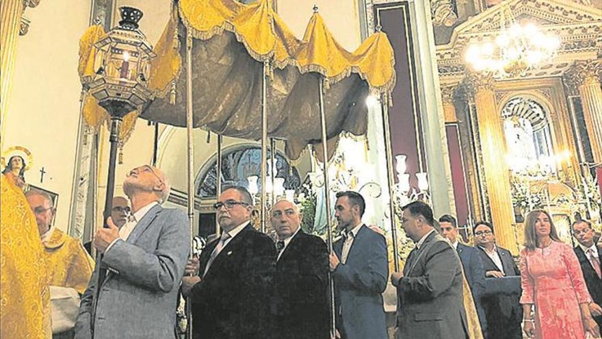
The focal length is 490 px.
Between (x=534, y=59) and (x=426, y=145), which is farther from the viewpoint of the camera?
(x=534, y=59)

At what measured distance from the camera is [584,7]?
46.3 ft

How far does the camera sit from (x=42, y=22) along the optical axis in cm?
586

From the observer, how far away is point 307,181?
7180 mm

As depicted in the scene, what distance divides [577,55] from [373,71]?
1352 centimetres

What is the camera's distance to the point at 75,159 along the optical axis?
20.6 ft

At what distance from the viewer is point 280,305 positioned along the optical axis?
243cm

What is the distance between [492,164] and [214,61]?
39.7 ft

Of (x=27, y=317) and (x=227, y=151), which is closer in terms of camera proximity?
(x=27, y=317)

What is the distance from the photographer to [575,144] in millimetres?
14297

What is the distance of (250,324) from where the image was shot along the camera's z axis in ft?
7.34

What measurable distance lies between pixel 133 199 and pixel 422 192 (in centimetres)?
466

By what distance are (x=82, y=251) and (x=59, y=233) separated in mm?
167

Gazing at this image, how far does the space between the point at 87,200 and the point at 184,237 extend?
505cm

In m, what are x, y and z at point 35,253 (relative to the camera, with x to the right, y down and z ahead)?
(-0.82, 0.26, 1.50)

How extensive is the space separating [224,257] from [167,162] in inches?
233

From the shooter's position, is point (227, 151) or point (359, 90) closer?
point (359, 90)

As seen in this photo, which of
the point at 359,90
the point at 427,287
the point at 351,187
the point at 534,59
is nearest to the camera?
the point at 427,287

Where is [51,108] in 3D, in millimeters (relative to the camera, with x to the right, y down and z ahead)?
(-3010, -735, 5875)

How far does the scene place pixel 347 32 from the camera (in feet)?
22.9

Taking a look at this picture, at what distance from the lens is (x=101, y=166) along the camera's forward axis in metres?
6.59

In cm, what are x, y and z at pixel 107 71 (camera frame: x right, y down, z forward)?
(-89, -45, 225)

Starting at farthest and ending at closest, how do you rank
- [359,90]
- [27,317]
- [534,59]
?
[534,59] → [359,90] → [27,317]
